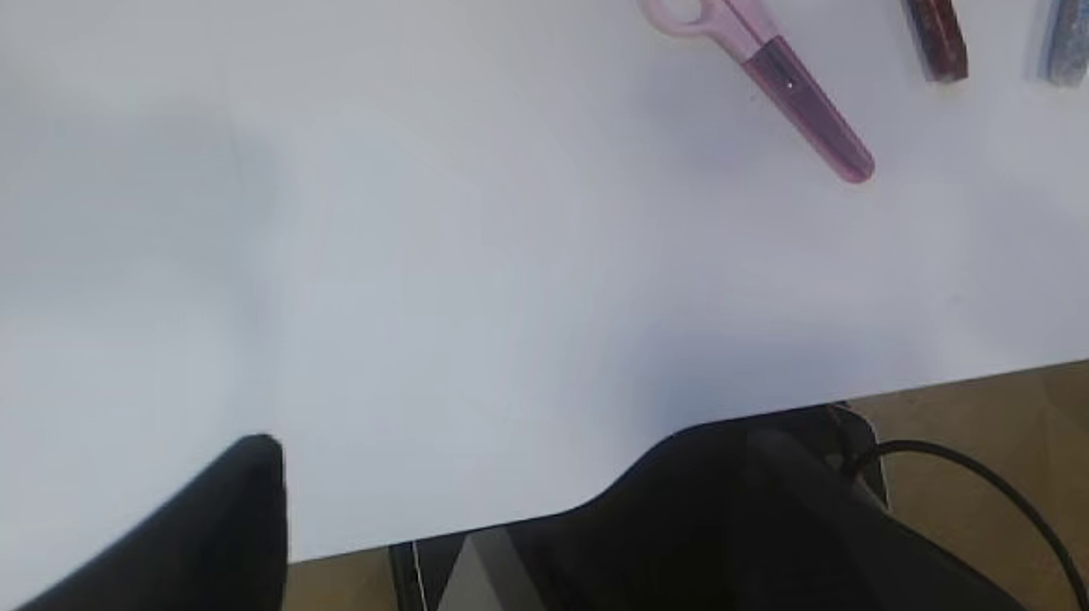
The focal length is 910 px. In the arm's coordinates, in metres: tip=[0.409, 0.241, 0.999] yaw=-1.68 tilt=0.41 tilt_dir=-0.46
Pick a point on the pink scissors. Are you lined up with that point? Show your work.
Pink scissors: at (736, 17)
Where the gripper would land: (414, 347)
Offset right in the picture ≈ 0.130 m
Offset up in the picture ≈ 0.134 m
Picture right, in the arm's axes = (cos(yaw), sin(yaw)) = (cos(-1.68), sin(-1.68)) = (-0.109, -0.994)
Picture up, in the arm's axes = (-sin(yaw), cos(yaw)) = (0.994, -0.109)
Move = offset right × picture right + offset up × picture up = 0.130 × (-0.109, -0.994) + 0.134 × (0.994, -0.109) = (0.119, -0.144) m
Goal = tip + move = (0.409, 0.241) + (0.119, -0.144) = (0.528, 0.097) m
Distance to move = √(0.119² + (-0.144)²) = 0.187 m
Lined up (within 0.02 m)? 0.187 ≥ 0.02, so no
